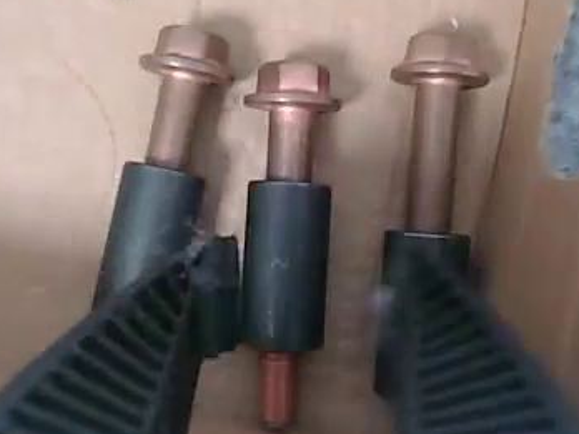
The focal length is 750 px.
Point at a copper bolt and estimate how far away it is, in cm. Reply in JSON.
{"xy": [438, 64], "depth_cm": 15.8}
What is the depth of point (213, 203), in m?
0.168
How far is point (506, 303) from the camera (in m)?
0.145
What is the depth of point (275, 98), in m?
0.157
